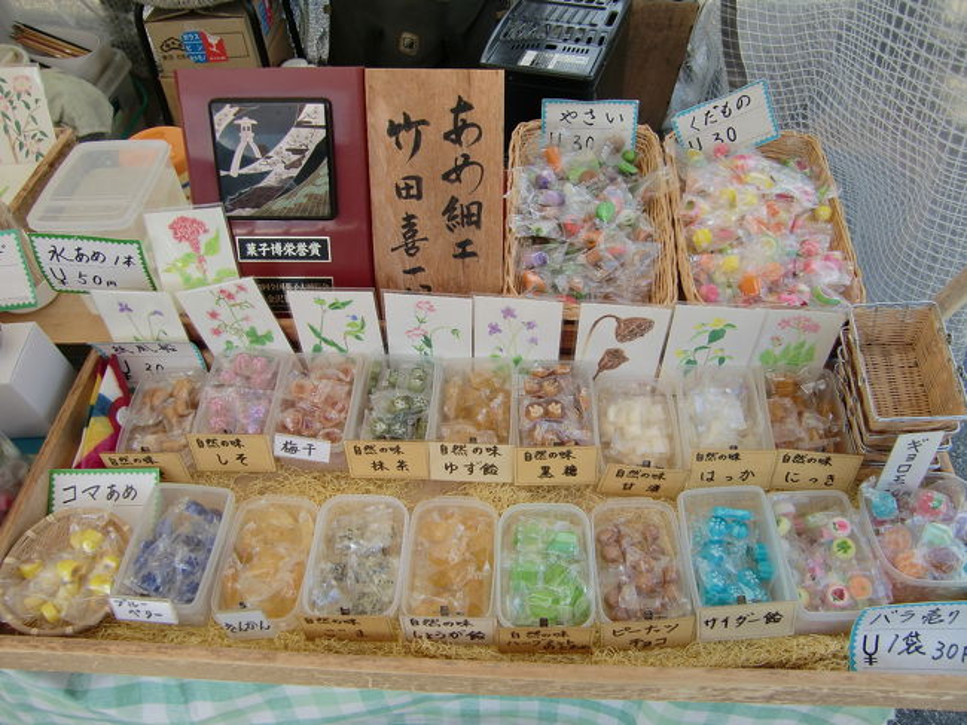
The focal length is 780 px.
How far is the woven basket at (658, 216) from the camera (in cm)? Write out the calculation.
Endpoints: (647, 125), (648, 302)
True span: about 22.8 cm
Apparent span = sqrt((648 - 647)^2 + (302 - 125)^2) = 177 px
Distance = focal length * true span / apparent span = 780 * 22.8 / 177 = 100.5 cm
